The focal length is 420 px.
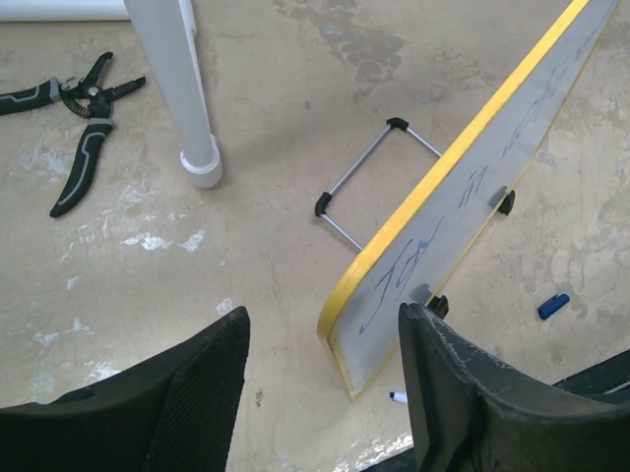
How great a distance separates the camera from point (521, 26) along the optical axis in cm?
55.5

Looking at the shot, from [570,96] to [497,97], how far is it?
1.571 ft

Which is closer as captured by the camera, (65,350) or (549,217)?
(65,350)

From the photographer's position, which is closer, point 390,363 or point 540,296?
point 390,363

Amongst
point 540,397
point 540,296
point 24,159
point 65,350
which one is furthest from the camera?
point 540,296

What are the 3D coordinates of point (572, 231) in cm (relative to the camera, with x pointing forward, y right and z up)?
(48.1, 31.0, 0.5)

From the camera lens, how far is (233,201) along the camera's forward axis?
0.43 m

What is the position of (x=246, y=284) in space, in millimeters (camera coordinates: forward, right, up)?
(410, -64, -46)

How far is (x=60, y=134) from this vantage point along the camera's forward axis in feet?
1.39

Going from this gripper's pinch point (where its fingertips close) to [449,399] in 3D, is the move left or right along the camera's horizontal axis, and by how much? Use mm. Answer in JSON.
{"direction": "right", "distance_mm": 21}

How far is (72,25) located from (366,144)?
32.6cm

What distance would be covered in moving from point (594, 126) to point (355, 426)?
19.11 inches

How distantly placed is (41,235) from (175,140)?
0.15 meters

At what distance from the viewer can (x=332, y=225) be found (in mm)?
436

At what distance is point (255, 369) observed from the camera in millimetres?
391

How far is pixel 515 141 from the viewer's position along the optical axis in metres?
0.27

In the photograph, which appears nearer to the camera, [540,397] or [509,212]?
[540,397]

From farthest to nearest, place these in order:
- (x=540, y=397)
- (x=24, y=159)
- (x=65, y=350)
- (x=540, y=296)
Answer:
(x=540, y=296) → (x=24, y=159) → (x=65, y=350) → (x=540, y=397)

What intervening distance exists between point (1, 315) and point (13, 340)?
0.079 ft

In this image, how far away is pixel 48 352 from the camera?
0.37 meters

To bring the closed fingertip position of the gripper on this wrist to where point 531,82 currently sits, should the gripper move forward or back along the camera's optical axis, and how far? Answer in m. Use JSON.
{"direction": "forward", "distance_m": 0.038}

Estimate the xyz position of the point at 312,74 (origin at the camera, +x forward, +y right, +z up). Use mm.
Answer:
(482, -2, 184)

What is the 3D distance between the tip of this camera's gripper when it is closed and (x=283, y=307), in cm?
26.7

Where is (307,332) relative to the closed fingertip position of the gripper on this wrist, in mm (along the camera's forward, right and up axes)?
(258, -12, -67)

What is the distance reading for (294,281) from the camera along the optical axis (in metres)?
0.42

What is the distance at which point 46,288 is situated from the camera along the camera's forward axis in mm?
385

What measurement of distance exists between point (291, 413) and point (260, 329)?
8.1cm
